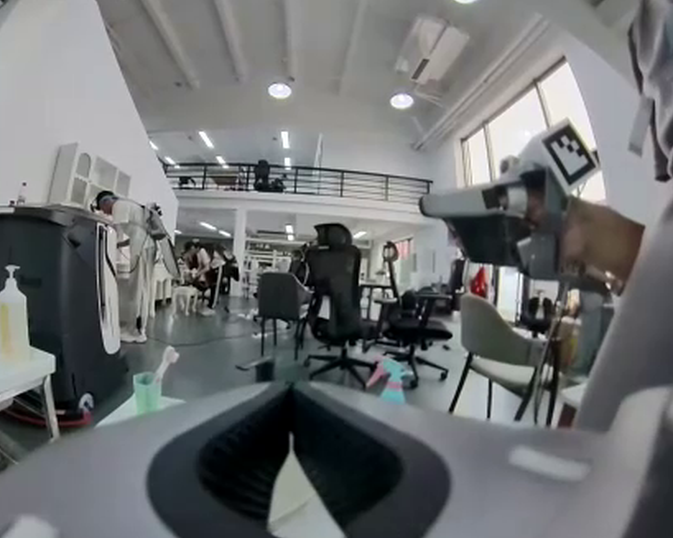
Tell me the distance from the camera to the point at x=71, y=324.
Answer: 0.74m.
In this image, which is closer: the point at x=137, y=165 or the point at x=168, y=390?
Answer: The point at x=168, y=390.
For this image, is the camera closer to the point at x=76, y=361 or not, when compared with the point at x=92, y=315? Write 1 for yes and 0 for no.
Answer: 1
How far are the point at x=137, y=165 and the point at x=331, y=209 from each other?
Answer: 4.69m.
